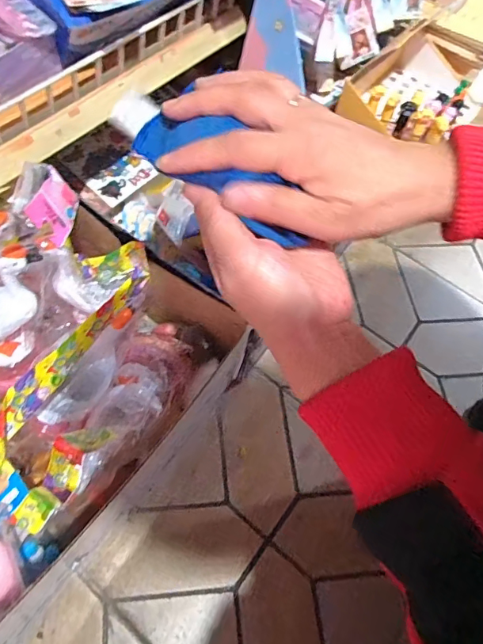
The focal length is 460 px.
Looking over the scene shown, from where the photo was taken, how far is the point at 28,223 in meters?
0.43

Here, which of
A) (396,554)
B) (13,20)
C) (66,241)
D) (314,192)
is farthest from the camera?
(66,241)

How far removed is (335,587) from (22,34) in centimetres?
60.6

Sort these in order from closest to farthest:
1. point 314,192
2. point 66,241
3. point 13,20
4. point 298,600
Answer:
1. point 314,192
2. point 13,20
3. point 66,241
4. point 298,600

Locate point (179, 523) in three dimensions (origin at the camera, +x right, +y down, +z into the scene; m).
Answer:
(-0.068, 0.215, 0.510)

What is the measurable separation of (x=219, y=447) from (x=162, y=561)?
5.13 inches

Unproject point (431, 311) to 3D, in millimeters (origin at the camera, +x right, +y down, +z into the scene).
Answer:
(260, -16, 657)

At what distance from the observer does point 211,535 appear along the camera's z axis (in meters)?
0.51

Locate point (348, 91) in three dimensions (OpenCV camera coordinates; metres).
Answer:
(0.128, -0.276, 0.546)

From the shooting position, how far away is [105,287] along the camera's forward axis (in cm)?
48.5

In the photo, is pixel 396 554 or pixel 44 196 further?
pixel 44 196

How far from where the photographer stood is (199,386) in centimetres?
53.7

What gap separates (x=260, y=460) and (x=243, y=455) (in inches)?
0.79

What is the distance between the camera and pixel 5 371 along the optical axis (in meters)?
0.49

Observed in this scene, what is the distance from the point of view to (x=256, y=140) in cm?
25.3

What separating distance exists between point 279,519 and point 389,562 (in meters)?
0.26

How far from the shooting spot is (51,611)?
0.46m

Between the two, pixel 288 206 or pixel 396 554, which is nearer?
pixel 288 206

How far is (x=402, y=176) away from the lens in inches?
10.14

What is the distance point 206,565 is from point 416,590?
27.8 cm

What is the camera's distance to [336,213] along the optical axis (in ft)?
0.83

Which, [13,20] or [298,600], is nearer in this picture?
[13,20]

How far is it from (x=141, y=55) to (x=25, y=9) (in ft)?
0.40
